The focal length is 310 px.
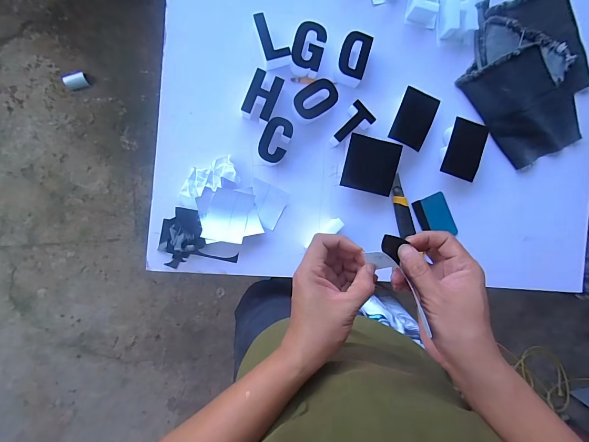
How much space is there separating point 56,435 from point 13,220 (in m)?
0.875

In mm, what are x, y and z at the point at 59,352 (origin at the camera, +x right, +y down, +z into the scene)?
(-949, 532, 1267)

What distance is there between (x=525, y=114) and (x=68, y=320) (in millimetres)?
1643

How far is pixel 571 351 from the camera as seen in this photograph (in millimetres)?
1578

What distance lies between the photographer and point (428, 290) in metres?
0.305

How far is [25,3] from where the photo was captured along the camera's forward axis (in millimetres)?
1238

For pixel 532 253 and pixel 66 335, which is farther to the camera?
pixel 66 335

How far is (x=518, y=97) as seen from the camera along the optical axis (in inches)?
24.45

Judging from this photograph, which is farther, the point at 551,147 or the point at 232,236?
the point at 551,147

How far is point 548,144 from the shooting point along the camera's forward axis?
660mm

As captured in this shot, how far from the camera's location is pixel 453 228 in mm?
651

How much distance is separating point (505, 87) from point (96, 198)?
1403 mm

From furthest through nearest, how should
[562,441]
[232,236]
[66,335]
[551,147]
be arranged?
[66,335] → [551,147] → [232,236] → [562,441]

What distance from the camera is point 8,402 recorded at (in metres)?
1.230

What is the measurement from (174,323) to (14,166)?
89.6 centimetres

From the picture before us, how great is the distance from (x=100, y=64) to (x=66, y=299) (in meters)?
0.957

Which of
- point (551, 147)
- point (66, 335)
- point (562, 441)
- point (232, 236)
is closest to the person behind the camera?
point (562, 441)

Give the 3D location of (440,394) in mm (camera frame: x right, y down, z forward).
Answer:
(147, 175, 317)

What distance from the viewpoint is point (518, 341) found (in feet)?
4.978

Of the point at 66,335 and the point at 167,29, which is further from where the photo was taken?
the point at 66,335

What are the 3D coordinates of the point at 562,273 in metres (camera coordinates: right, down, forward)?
(0.575, 0.112, 0.671)

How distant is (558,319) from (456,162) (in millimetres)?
1534

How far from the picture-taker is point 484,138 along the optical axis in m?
0.610
